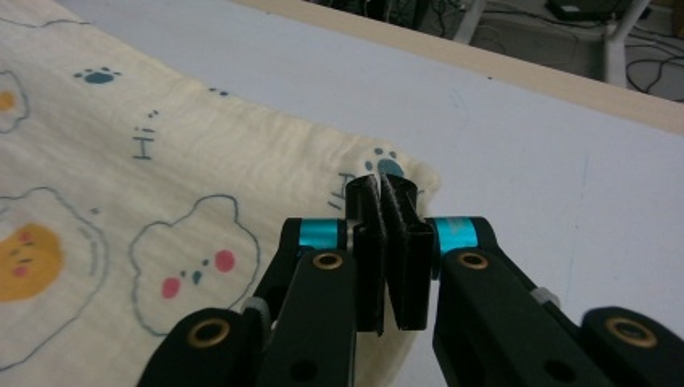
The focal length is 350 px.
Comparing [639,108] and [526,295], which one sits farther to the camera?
[639,108]

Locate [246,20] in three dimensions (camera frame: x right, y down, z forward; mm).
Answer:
(-82, -149, 301)

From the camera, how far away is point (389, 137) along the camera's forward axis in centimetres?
20.9

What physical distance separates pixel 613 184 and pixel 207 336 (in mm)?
217

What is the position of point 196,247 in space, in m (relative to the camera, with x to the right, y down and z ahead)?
(-0.063, 0.024, 0.152)

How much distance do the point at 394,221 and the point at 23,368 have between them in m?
0.150

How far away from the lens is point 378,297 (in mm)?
80

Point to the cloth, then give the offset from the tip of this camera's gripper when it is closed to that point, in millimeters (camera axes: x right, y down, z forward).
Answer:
(200,186), offset (-79, -10, 63)

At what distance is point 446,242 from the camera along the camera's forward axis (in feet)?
0.257

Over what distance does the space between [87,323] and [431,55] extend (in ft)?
0.924

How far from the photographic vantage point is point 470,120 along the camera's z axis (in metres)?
0.221

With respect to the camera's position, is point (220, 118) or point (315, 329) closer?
point (315, 329)

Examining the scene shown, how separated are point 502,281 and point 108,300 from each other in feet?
0.488

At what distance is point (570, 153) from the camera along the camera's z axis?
20.4cm

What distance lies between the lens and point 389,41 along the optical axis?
296 mm

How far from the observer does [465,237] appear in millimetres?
79

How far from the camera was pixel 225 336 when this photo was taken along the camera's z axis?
0.054 meters

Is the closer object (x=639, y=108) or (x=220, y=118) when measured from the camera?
(x=220, y=118)
